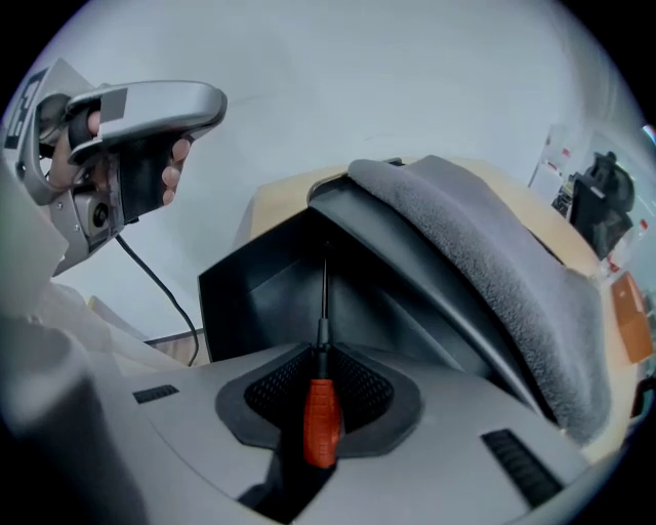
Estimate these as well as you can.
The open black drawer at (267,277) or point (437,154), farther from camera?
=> point (437,154)
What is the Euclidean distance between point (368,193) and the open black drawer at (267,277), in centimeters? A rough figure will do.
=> 13
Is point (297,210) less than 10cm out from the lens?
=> nope
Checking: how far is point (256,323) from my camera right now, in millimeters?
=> 140
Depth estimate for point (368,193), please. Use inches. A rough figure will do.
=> 5
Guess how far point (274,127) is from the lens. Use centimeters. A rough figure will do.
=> 29
